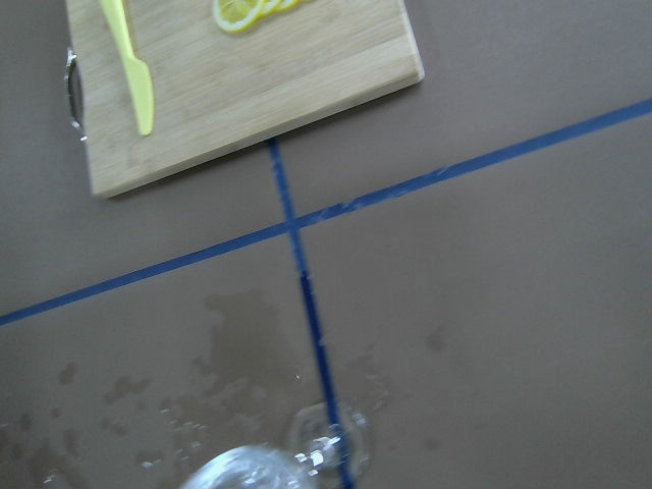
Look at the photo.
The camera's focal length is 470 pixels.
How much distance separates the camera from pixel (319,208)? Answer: 16.1 in.
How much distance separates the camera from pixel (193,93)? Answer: 17.3 in.
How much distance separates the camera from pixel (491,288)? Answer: 14.2 in.
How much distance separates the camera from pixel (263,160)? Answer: 16.9 in.
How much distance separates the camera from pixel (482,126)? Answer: 14.8 in.
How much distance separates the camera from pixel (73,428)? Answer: 18.0 in.
